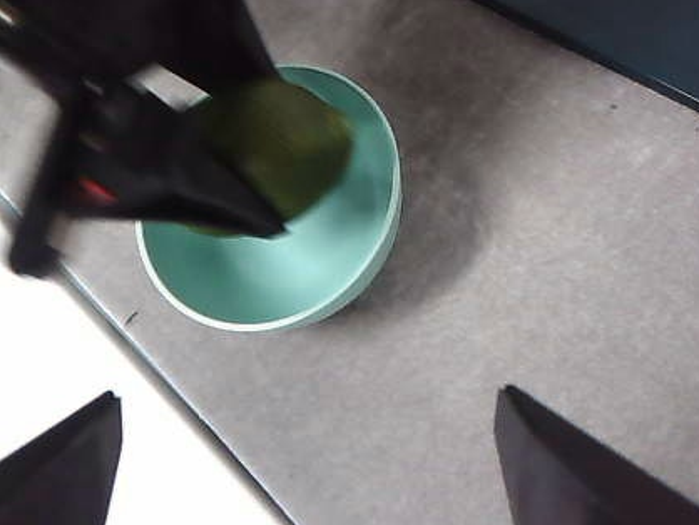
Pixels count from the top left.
Could you estimate how far the spot at (82, 455) is from the camera? Reply in plain English. Answer: 103 mm.
Tell me how far into the scene the spot at (586, 328) sits, measured from the camera. Reply in plain English. Answer: Maybe 314 mm.
depth from camera for the spot at (45, 393)
Reply in plain English. Answer: About 386 mm from the camera.
Need to know if the spot at (87, 325) is further from the camera than the spot at (107, 440). (yes/no) Answer: yes
